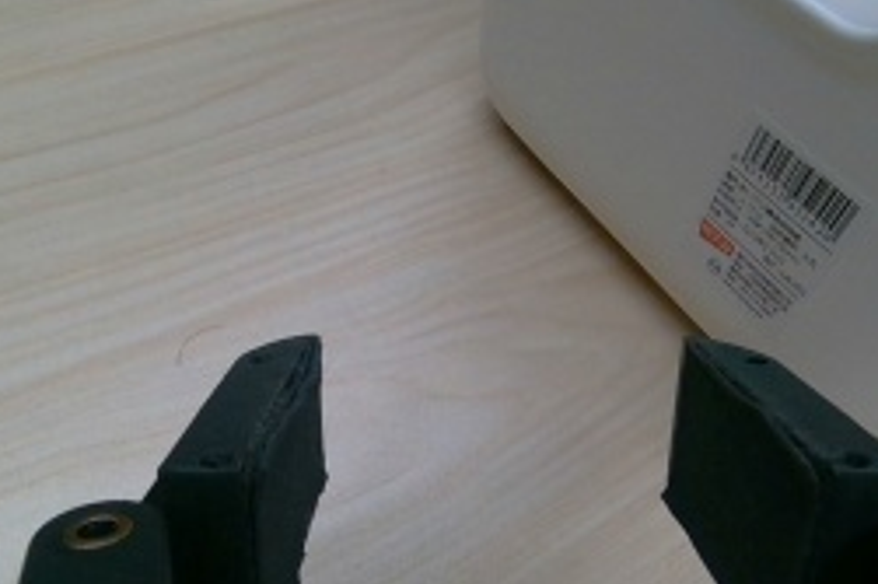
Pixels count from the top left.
Would the barcode sticker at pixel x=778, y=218 have to shift to the right or to the left to be centred horizontally in the shot?
left
Is the width of the barcode sticker greater than 2 inches? Yes or no?
No.
The location of the barcode sticker at pixel x=778, y=218: how do I move the barcode label at pixel x=767, y=159 there, using the camera's left/right, up/down and forward/back? Report lengths in inches. Use signs: + is right and up and forward.
[+0.1, -0.4, +0.2]
